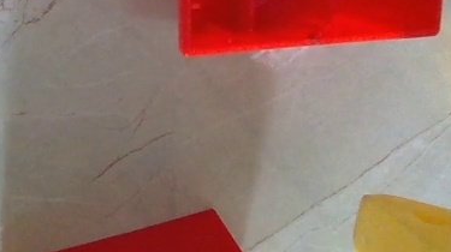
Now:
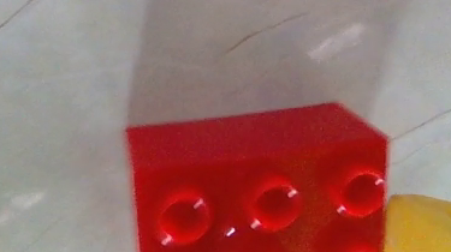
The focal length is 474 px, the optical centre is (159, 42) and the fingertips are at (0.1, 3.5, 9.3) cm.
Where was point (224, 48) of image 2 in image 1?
[92, 176]
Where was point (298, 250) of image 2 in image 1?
out of view
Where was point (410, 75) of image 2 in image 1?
[282, 171]
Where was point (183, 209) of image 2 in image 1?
out of view
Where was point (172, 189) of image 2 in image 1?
out of view
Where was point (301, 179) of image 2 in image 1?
out of view
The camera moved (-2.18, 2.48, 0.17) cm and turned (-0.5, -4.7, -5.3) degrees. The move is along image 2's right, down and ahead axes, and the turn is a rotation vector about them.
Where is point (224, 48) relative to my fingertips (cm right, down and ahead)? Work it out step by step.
Same point in image 1: (92, 176)
Lens distortion: small
Corrected for the turn = (92, 176) rotated by (0.5, 4.7, 5.3) degrees = (120, 165)
Parallax in y = 165 - 48 = 117 px
Pixels from centre = 165 - 42 = 123 px
Depth = (focal length · move down - pixels from centre · move ahead) / parallax = (474 · 2.48 - 123 · 0.17) / 117 = (1175.52 - 20.91) / 117 = 1154.61 / 117 = 9.9 cm
Right of the camera = (x - centre x) · depth / focal length = (224 - 159) · 9.9 / 474 = 1.4 cm
Down from the camera = (y - centre y) · depth / focal length = (48 - 42) · 9.9 / 474 = 0.1 cm
From the fingertips = (right, down, depth) - fingertips = (1.4, 0.1, 9.9) - (0.1, 3.5, 9.3) = (1.3, -3.4, 0.6) cm
Is that point where the fingertips would close? no
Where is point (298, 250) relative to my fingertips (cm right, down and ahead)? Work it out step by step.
Same point in image 1: out of view, so can't triangulate
Depth by eye ≈ 8.6 cm
Right of the camera = (x - centre x) · depth / focal length = (298 - 159) · 8.6 / 474 = 2.5 cm
Down from the camera = (y - centre y) · depth / focal length = (250 - 42) · 8.6 / 474 = 3.8 cm
From the fingertips = (right, down, depth) - fingertips = (2.5, 3.8, 8.6) - (0.1, 3.5, 9.3) = (2.4, 0.3, -0.7) cm
Is that point where the fingertips would close? maybe
